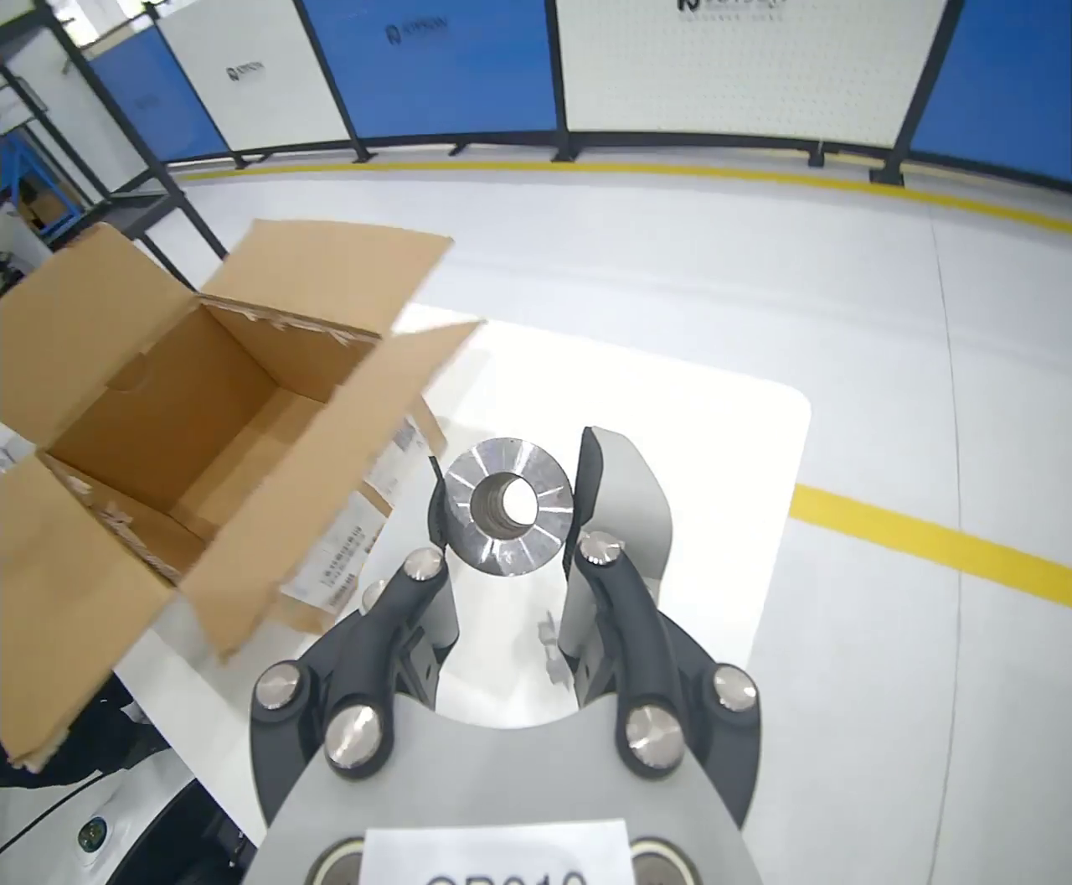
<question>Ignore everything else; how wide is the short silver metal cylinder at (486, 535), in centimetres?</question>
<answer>3.4</answer>
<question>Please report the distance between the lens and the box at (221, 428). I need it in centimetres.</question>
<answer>52.6</answer>
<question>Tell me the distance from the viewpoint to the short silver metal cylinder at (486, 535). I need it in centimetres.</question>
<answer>11.2</answer>
